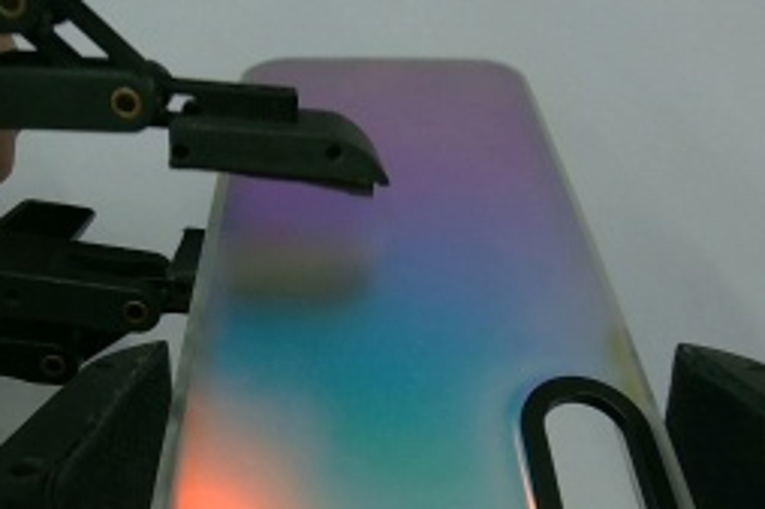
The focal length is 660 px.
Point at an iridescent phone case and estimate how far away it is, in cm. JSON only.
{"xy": [402, 320], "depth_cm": 9.2}
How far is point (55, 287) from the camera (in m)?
0.13
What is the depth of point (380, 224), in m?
0.10
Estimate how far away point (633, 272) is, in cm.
29.0
